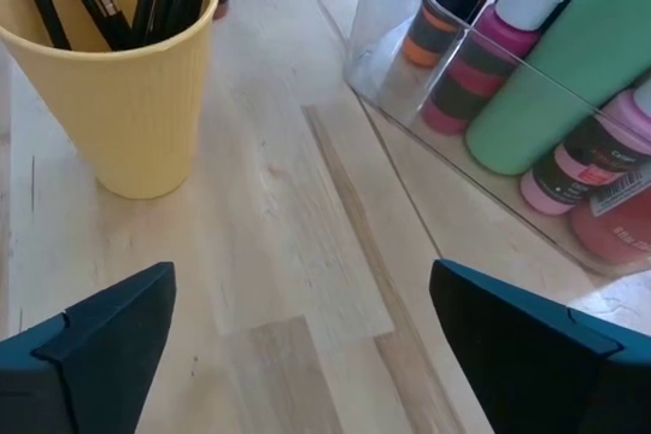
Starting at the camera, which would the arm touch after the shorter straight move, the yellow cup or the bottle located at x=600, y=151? The yellow cup.
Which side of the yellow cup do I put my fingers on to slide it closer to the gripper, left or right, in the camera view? Left.
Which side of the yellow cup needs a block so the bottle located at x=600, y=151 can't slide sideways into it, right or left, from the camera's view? Right.
